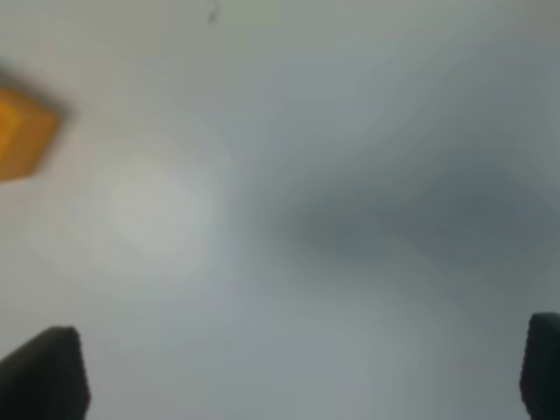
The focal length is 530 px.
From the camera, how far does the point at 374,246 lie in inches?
10.95

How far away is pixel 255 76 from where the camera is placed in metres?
0.271

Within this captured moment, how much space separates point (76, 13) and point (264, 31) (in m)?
0.095

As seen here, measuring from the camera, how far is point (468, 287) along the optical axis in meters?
0.280

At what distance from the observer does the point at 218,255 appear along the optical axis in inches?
10.98

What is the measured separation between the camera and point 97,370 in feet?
0.932

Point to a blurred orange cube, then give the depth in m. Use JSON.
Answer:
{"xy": [22, 131], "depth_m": 0.254}

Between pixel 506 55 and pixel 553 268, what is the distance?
11.3 centimetres

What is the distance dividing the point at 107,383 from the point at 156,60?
0.172 metres

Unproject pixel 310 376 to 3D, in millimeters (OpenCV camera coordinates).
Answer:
(17, 88, 284)

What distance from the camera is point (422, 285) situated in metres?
0.280

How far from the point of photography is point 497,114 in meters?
0.272

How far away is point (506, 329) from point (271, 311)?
124mm

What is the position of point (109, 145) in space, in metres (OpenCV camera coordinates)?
(-0.087, -0.035, 0.274)

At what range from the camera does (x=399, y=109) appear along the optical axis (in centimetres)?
27.2
